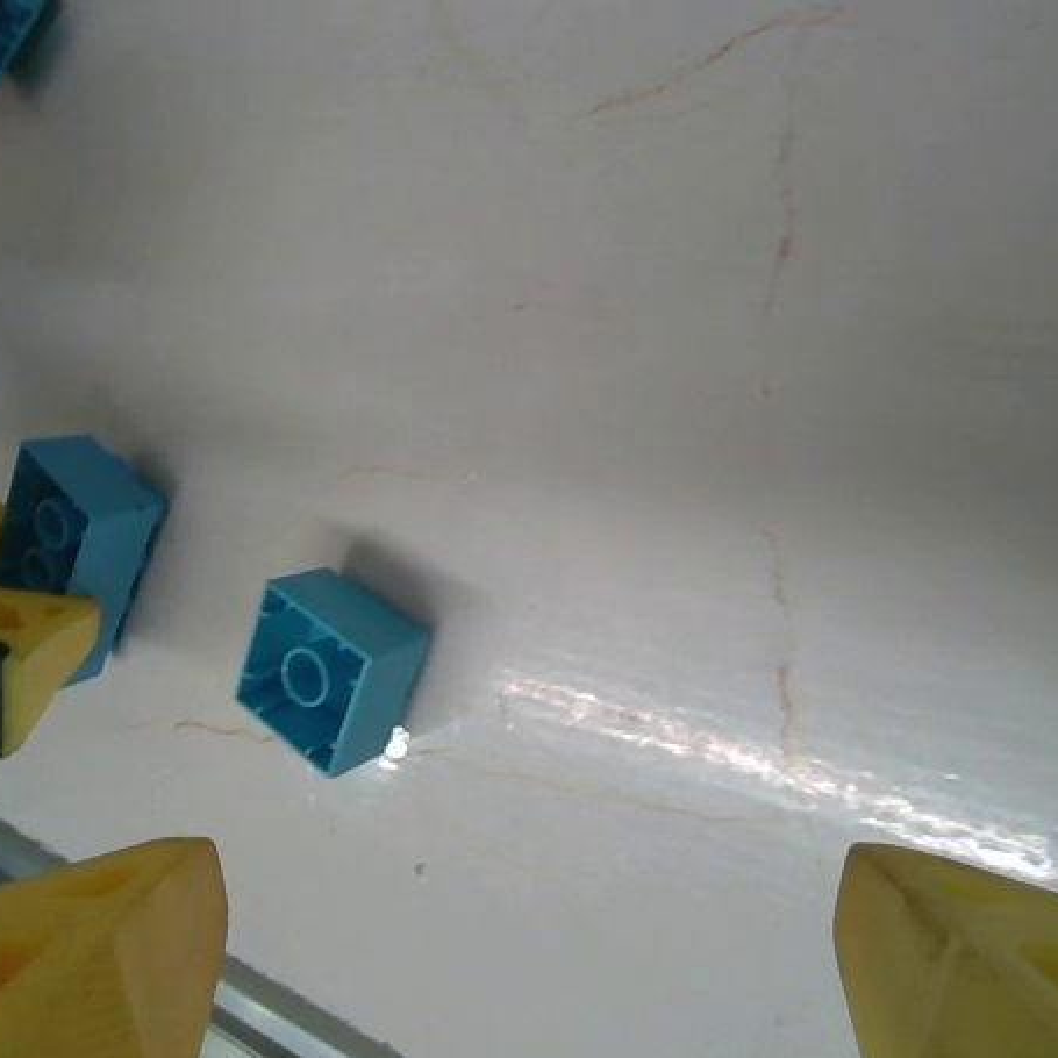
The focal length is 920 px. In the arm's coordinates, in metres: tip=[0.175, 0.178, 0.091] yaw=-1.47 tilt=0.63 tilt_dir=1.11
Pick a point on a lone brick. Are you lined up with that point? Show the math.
Lone brick: at (333, 670)
Where the gripper would land, going straight down: (766, 692)
Gap right in the image ~ -0.086 m
Gap up in the image ~ -0.004 m
Image right, in the arm's axes = (cos(yaw), sin(yaw)) = (cos(-1.47), sin(-1.47)) = (0.101, -0.995)
Image up, in the arm's axes = (-sin(yaw), cos(yaw)) = (0.995, 0.101)
Move = gap right * image right + gap up * image up = -0.086 * (0.101, -0.995) + (-0.004) * (0.995, 0.101) = (-0.013, 0.085) m
Goal = tip + move = (0.175, 0.178) + (-0.013, 0.085) = (0.162, 0.263) m
Length of the move = sqrt((-0.013)**2 + 0.085**2) = 0.086 m
Lined up (within 0.02 m)? 0.086 >= 0.02, so no
